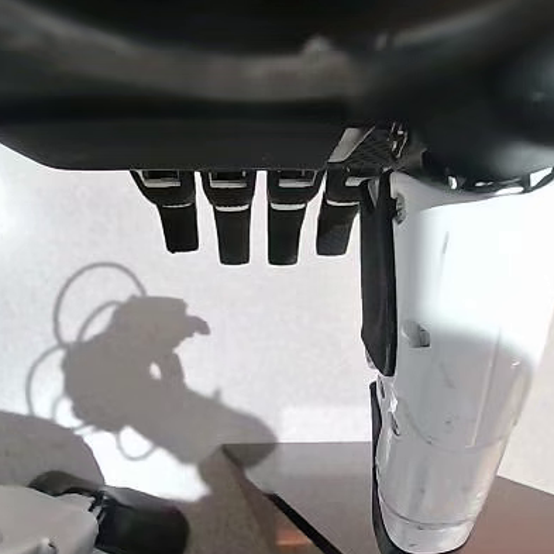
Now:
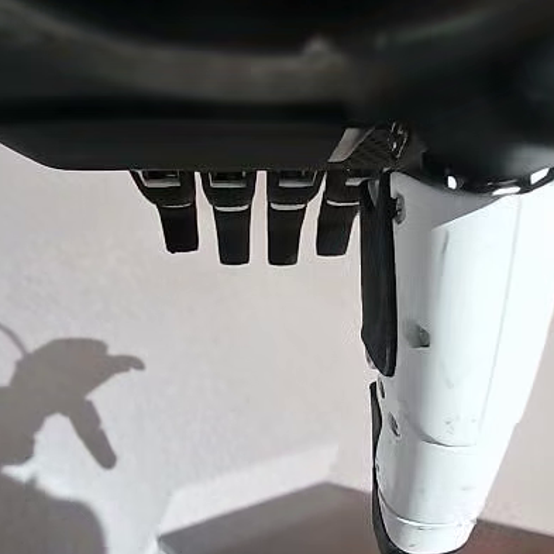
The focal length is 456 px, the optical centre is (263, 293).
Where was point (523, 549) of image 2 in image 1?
out of view
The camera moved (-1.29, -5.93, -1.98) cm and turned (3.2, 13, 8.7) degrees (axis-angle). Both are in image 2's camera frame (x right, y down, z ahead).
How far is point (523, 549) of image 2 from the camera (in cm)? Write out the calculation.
In image 1: out of view, so can't triangulate
Estimated depth: about 39.3 cm
